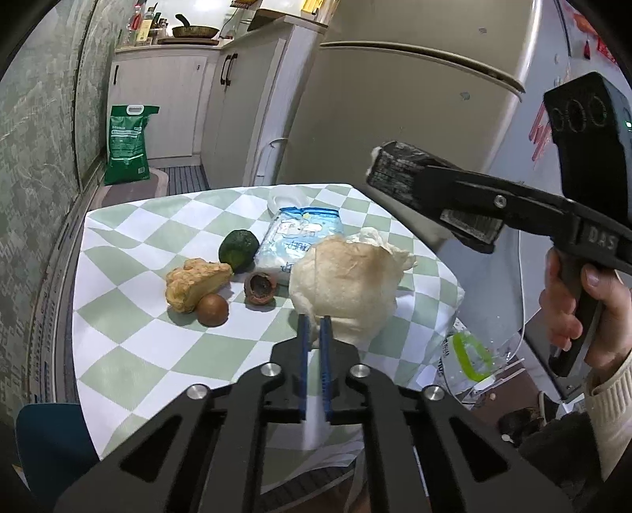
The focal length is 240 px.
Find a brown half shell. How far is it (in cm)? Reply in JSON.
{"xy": [260, 287], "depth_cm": 14.9}
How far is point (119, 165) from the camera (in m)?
0.860
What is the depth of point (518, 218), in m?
0.077
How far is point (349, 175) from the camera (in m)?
0.359
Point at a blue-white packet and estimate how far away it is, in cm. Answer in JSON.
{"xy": [300, 236], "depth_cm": 16.9}
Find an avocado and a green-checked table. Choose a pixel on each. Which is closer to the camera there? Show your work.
Avocado: at (239, 248), depth ≈ 15.7 cm
Green-checked table: at (130, 276), depth ≈ 11.5 cm
Comparison: 11.5 < 15.7
Closer to the camera: green-checked table
